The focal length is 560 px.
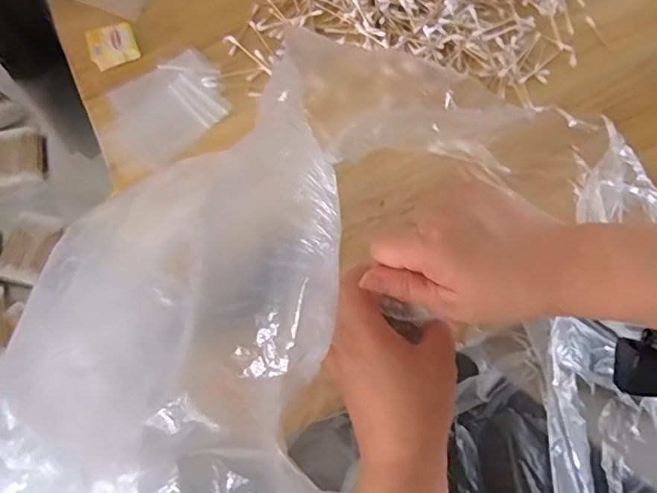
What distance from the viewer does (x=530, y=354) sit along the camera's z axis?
43.2 cm

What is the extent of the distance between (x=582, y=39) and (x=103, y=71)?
0.503 m

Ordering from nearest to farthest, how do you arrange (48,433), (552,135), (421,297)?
(48,433) < (421,297) < (552,135)

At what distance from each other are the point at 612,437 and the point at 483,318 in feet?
0.486

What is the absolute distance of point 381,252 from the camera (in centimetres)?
34.5

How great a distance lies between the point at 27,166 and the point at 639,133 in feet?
2.049

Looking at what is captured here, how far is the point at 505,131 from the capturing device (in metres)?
0.500

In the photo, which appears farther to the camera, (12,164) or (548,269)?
(12,164)

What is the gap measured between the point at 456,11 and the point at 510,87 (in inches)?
3.98

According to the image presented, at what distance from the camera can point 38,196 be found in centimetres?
57.5

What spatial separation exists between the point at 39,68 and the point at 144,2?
0.142 m

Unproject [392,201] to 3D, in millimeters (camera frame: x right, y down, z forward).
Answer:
(59, -41, 515)

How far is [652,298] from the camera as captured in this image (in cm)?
30.1

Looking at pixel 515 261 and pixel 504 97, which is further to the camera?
pixel 504 97

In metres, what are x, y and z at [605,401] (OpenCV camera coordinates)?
(0.193, 0.108, 0.391)

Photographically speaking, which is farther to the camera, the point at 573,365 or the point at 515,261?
the point at 573,365

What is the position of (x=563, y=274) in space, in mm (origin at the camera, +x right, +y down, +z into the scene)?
(128, 15, 305)

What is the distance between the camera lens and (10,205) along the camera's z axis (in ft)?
1.901

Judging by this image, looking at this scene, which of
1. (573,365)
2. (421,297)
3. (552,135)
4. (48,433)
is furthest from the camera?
(552,135)

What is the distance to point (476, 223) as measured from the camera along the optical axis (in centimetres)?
32.0

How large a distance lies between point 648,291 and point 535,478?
0.164 m

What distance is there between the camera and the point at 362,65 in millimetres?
464

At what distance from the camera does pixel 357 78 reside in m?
0.464
